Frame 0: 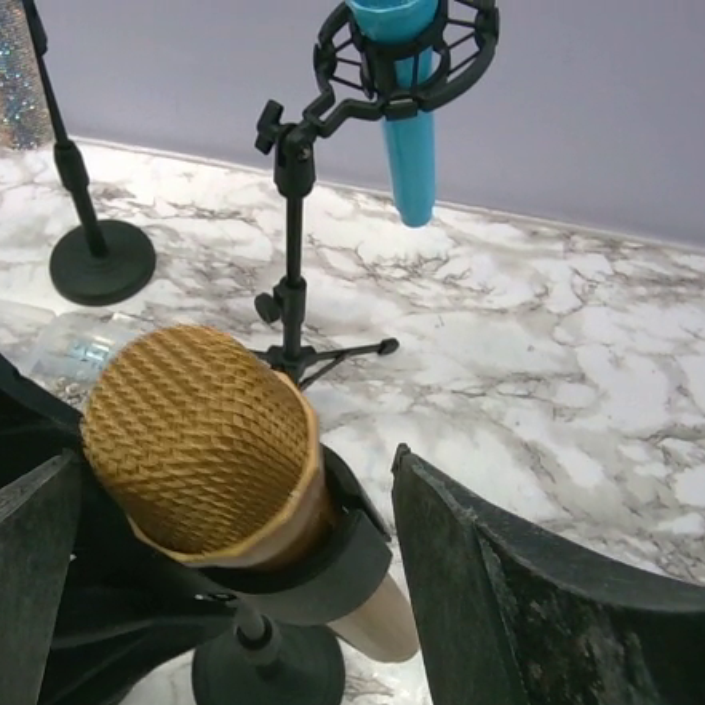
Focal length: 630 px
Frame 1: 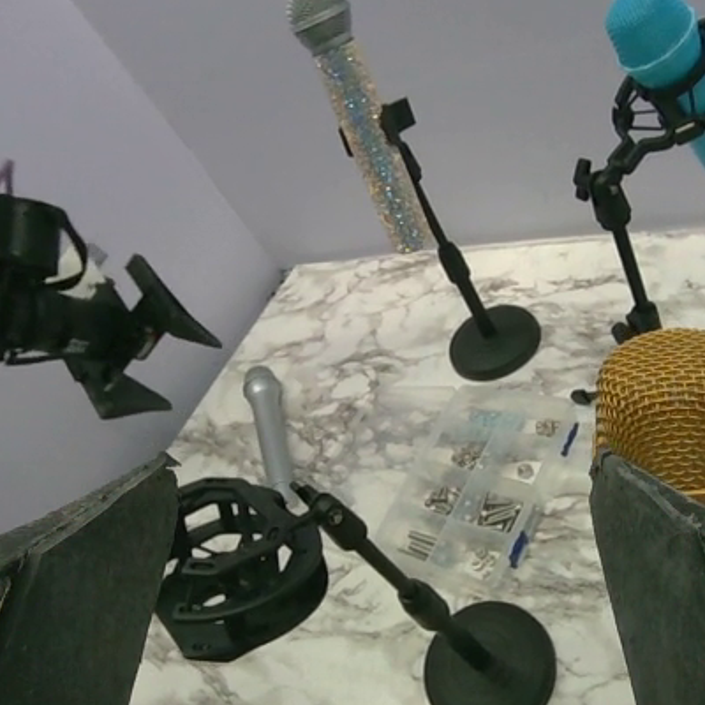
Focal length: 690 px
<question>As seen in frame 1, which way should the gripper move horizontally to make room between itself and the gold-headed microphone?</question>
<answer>left</answer>
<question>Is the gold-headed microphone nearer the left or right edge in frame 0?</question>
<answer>left</answer>
